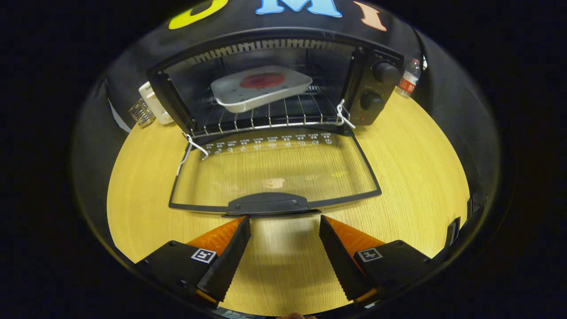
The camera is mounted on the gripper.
proximity winner the surface at (316, 188) vs the door handle located at (268, 204):
The door handle located at (268, 204).
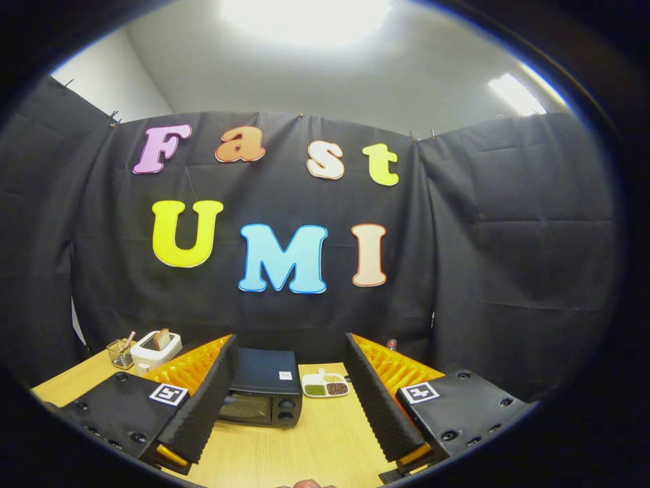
proximity winner the toaster oven located at (262, 394) vs the surface at (386, 158):
The toaster oven located at (262, 394).
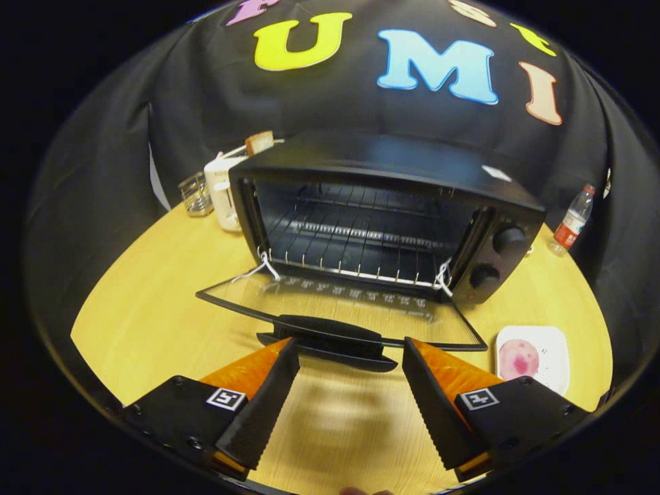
proximity winner the door handle located at (330, 337) vs the food located at (518, 357):
The door handle.
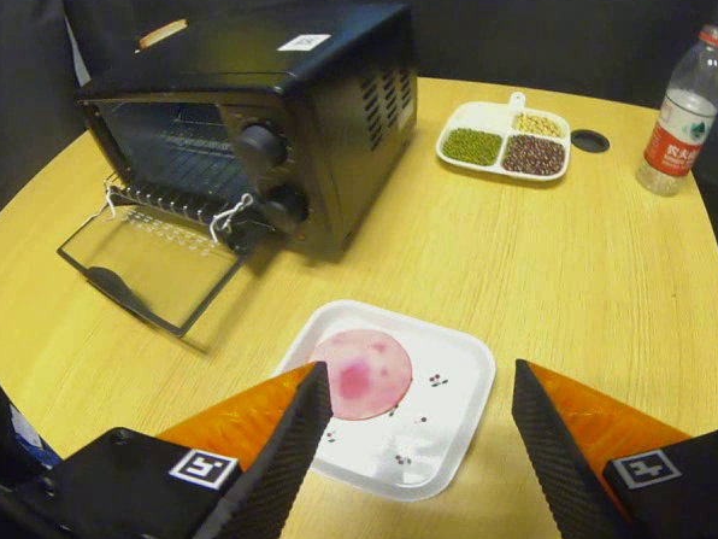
proximity winner the surface at (329, 236) vs the white tray located at (421, 457):
The white tray located at (421, 457).
